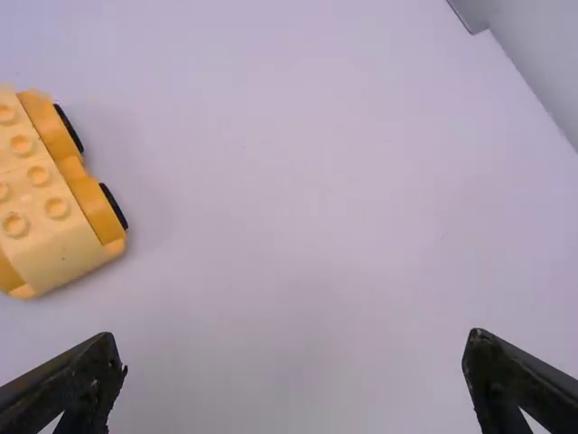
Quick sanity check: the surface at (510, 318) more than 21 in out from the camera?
No
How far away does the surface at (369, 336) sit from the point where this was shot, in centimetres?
About 22.3 cm
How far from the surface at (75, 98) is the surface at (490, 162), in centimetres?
About 31.6 cm
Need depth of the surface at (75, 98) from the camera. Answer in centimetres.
About 20.3 cm
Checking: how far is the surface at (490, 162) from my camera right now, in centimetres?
About 30.5 cm
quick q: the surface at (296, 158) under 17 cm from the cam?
No
